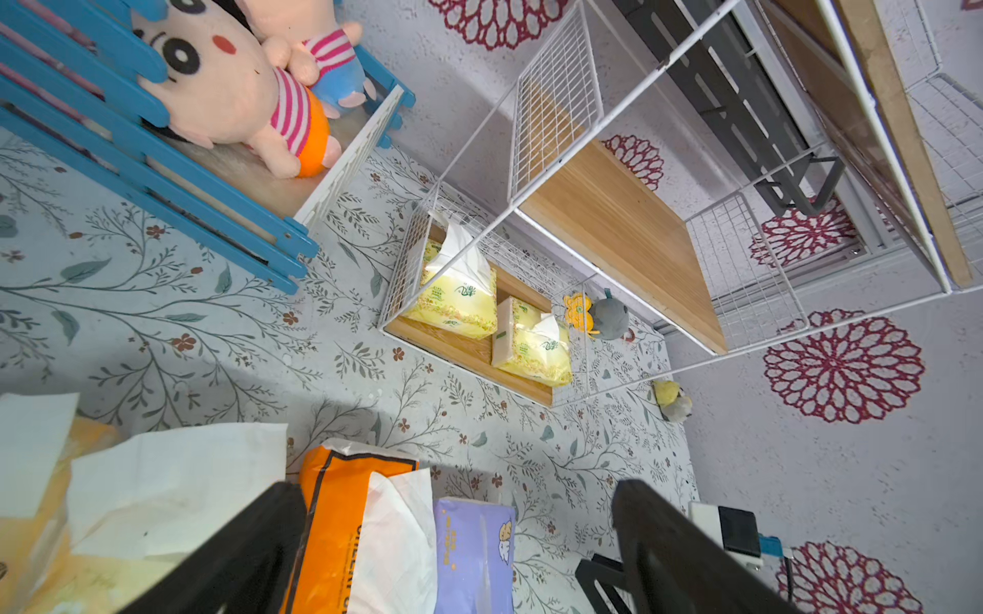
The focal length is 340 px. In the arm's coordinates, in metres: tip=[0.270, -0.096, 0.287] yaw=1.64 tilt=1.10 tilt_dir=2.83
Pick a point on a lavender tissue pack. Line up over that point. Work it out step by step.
Lavender tissue pack: at (476, 525)
Going straight down, the gripper lands at: (276, 504)
Gap right in the picture ≈ 0.166 m
Gap up in the picture ≈ -0.018 m
Picture right, in the arm's axes = (cos(yaw), sin(yaw)) = (cos(1.64), sin(1.64)) = (-0.069, 0.998)
Picture up, in the arm's axes = (-sin(yaw), cos(yaw)) = (-0.998, -0.069)
Move = gap right × picture right + gap up × picture up = 0.166 × (-0.069, 0.998) + (-0.018) × (-0.998, -0.069) = (0.007, 0.167) m
Target = tip + move = (0.270, -0.096) + (0.007, 0.167) = (0.277, 0.071) m
Distance to move = √(0.007² + 0.167²) = 0.167 m
Lined up before the move (within 0.02 m)? 0.167 ≥ 0.02, so no
